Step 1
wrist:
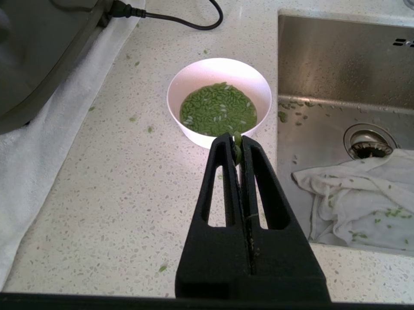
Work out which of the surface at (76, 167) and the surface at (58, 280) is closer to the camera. The surface at (58, 280)
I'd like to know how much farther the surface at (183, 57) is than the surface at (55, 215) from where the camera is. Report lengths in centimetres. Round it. 13 centimetres
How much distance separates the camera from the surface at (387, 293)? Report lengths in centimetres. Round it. 26 centimetres
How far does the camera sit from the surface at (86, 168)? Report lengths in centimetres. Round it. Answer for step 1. 35 centimetres
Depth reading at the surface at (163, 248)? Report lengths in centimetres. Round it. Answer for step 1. 30 centimetres
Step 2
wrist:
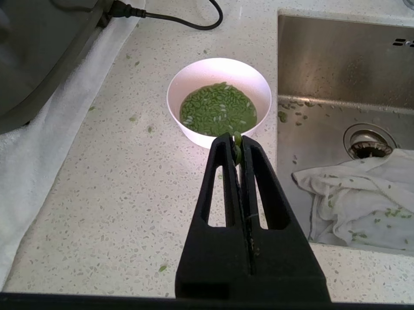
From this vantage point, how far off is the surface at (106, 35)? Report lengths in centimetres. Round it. 45 centimetres
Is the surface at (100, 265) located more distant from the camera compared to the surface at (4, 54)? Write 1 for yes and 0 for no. 1
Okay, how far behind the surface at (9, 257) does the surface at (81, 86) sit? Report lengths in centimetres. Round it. 11 centimetres
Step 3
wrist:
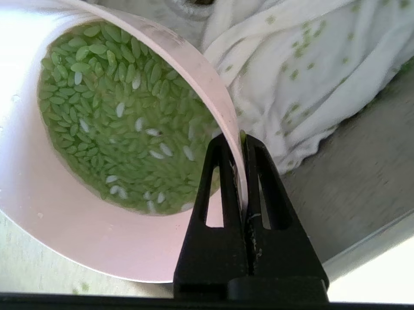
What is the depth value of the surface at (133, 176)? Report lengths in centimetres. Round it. 19 centimetres
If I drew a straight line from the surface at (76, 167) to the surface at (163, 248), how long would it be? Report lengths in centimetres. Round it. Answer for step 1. 15 centimetres
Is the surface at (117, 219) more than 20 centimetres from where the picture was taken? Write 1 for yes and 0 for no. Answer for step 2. 1
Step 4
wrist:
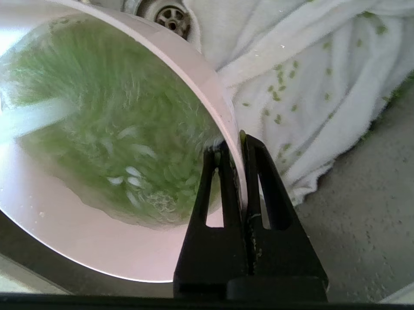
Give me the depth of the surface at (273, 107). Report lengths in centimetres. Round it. 36 centimetres
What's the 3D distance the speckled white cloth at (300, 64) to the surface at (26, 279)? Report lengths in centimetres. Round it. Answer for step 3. 44 centimetres
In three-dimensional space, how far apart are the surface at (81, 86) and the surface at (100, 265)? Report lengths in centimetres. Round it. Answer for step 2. 26 centimetres
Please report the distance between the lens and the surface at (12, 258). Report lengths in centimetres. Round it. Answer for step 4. 33 centimetres
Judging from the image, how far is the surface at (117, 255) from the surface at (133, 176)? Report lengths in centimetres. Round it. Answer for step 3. 5 centimetres
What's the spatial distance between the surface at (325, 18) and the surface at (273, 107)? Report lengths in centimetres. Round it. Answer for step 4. 11 centimetres
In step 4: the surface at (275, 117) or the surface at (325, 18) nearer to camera The surface at (325, 18)
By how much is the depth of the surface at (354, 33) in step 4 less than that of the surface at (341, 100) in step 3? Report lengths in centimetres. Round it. 7 centimetres
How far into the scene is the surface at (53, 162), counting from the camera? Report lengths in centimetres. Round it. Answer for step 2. 35 centimetres
